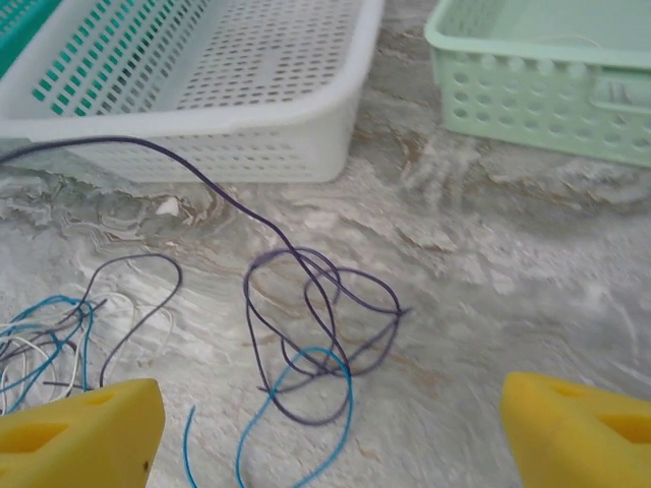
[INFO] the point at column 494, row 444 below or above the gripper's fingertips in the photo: Below.
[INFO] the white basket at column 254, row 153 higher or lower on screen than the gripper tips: Higher.
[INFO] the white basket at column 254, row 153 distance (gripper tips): 189 millimeters.
